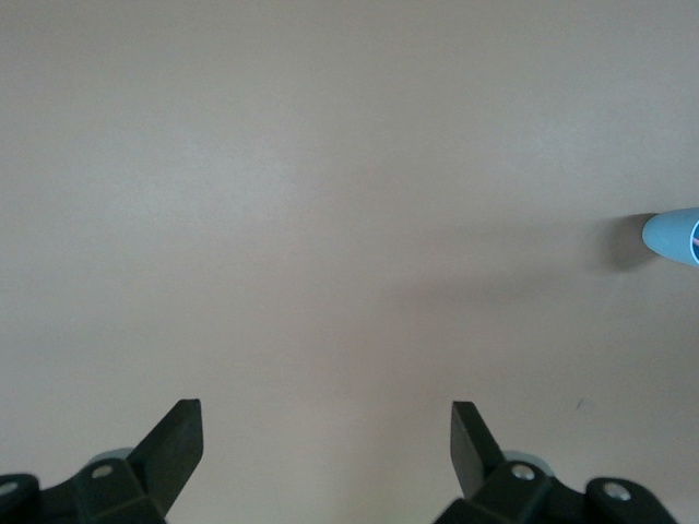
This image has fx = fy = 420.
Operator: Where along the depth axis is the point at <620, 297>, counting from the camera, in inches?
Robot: 23.8 in
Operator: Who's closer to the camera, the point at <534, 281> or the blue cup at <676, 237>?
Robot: the blue cup at <676, 237>
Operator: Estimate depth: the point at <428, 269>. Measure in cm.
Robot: 60.2 cm
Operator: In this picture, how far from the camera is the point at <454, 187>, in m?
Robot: 0.585 m
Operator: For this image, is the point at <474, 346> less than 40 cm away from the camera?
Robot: nope
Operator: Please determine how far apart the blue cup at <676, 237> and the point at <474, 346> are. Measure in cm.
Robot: 28.7 cm
